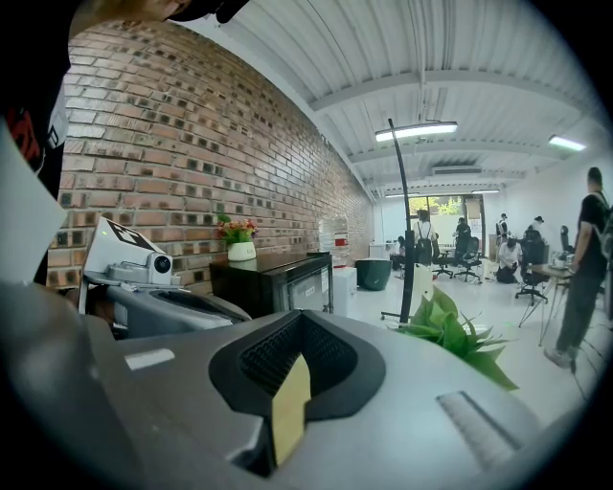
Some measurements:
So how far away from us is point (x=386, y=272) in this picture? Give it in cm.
236.9cm
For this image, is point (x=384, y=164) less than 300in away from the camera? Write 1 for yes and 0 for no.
1
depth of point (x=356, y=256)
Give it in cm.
295.9cm
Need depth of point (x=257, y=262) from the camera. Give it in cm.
51.4cm
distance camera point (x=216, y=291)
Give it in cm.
54.0cm
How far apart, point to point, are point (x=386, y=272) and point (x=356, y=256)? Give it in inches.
29.0in
